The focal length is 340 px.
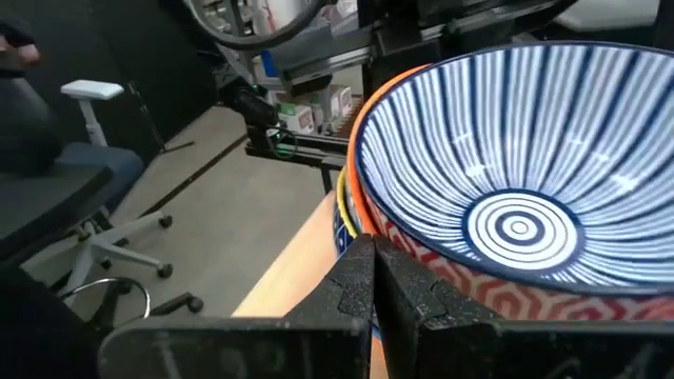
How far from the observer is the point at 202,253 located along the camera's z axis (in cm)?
160.2

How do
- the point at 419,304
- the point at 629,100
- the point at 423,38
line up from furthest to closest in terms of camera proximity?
the point at 423,38, the point at 629,100, the point at 419,304

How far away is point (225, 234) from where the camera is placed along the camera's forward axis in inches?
66.45

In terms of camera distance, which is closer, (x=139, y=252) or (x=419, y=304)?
(x=419, y=304)

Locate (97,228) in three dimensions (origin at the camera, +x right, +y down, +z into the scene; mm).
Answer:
(-1245, 194, 1724)

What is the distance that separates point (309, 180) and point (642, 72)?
1.84m

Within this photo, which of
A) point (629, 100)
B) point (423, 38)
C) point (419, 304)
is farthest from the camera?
point (423, 38)

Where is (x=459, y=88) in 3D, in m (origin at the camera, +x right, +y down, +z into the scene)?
(0.057, -0.049, 0.164)

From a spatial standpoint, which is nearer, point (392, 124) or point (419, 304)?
point (419, 304)

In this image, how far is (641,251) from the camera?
0.13 meters

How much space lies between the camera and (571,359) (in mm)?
35

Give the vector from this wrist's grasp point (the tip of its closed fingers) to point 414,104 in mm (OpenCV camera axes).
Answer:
(23, -58, 48)

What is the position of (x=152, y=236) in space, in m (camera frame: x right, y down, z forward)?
(-0.964, 0.231, 1.727)

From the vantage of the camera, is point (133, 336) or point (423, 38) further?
point (423, 38)

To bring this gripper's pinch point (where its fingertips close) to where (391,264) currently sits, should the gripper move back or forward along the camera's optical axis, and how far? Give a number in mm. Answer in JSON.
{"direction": "back", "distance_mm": 27}

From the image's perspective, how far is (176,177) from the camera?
2122 mm

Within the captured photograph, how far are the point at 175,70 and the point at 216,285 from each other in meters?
1.97

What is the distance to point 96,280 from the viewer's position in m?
1.52

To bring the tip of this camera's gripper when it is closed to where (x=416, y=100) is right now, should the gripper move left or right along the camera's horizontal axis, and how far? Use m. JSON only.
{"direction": "right", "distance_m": 0.024}

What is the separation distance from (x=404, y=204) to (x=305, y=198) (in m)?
1.70

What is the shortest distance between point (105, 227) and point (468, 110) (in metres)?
2.08

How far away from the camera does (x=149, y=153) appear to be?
8.293 feet

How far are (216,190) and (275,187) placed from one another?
0.35 m

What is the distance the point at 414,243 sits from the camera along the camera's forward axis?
9.2cm

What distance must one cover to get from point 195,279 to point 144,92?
1.63 meters

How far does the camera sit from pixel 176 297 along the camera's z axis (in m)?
1.35

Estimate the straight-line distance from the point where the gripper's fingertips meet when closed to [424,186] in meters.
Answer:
0.06
